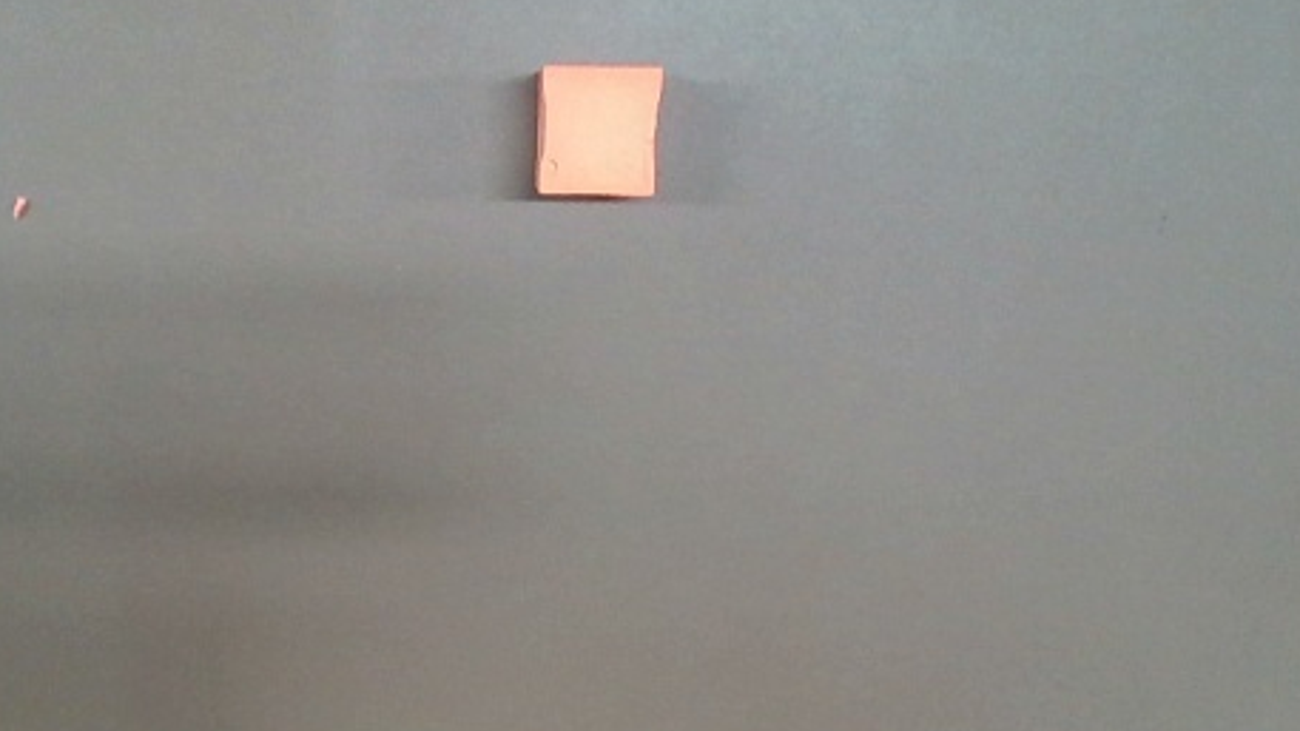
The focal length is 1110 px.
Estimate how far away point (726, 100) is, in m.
0.596
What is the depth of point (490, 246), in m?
0.625
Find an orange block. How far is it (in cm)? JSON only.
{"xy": [601, 112], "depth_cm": 57.0}
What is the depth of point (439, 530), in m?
0.685
